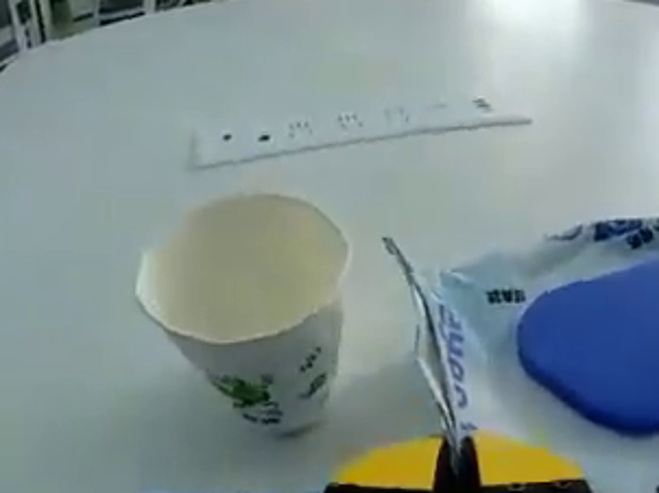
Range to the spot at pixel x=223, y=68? ~19.6 in
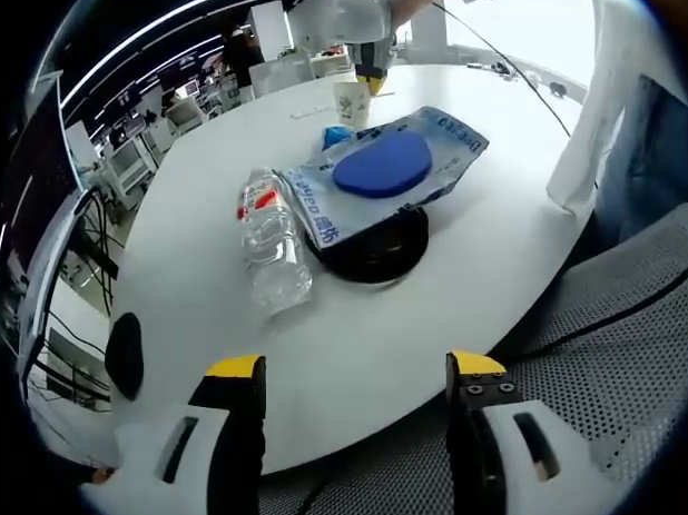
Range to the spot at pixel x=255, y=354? ~6.5 in
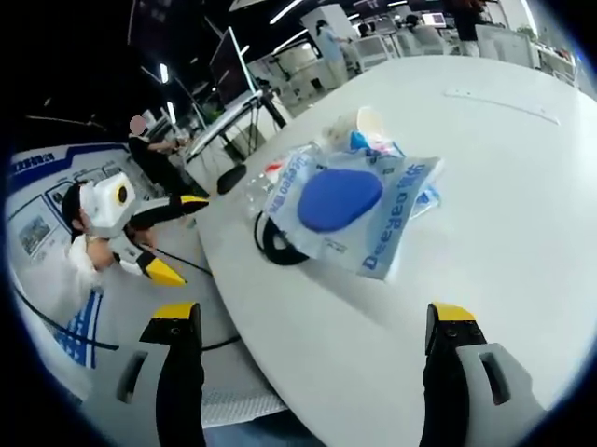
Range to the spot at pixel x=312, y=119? ~20.3 in
